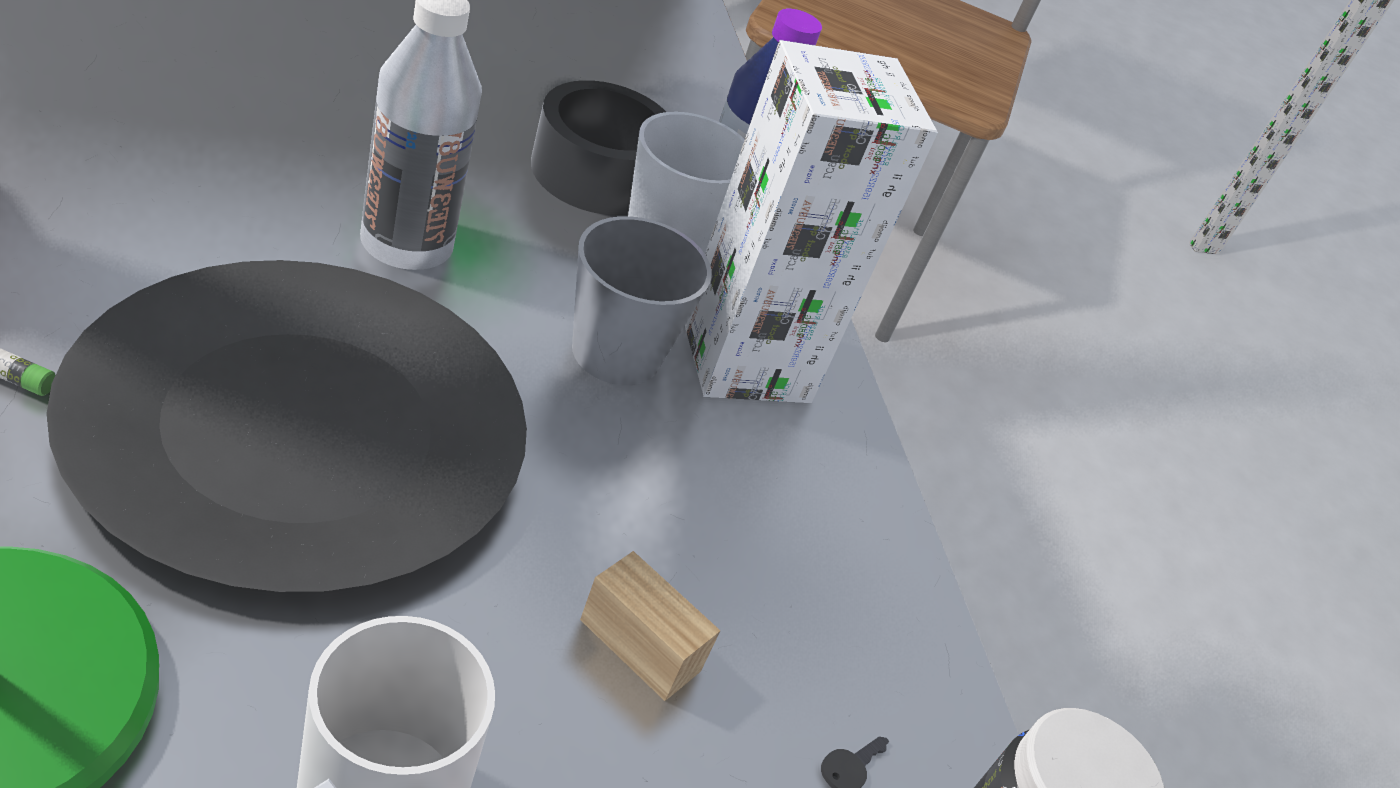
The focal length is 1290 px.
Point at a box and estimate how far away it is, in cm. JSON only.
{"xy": [805, 220], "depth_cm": 71.7}
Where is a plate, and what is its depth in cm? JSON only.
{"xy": [286, 426], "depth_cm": 69.2}
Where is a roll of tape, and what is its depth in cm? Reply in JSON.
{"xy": [581, 160], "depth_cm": 88.6}
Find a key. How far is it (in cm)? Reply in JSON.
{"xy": [850, 764], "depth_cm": 63.7}
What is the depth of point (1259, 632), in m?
2.017
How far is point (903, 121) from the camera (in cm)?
68.7
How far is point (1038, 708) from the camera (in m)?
1.785
